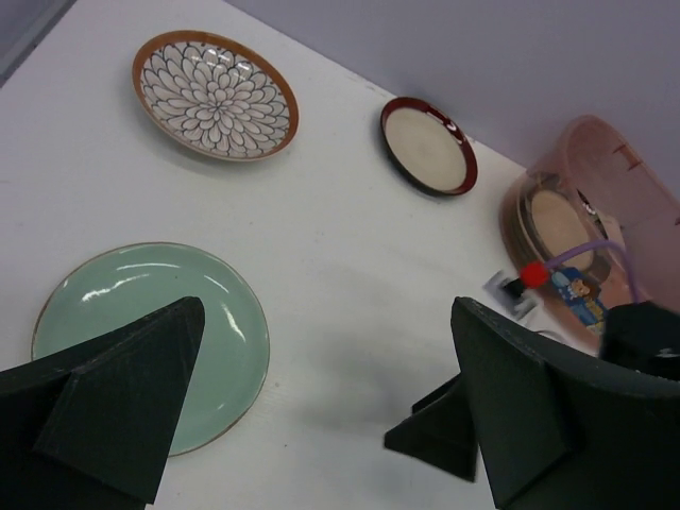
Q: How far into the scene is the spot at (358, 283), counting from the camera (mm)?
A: It's about 520 mm away.
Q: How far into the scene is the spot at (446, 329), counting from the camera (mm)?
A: It's about 555 mm away.
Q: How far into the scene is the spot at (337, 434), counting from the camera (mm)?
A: It's about 427 mm away.
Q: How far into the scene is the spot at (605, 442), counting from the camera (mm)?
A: It's about 65 mm away.
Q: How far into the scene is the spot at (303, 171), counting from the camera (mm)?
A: It's about 555 mm away.
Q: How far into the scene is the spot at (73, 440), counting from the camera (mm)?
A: It's about 79 mm away.
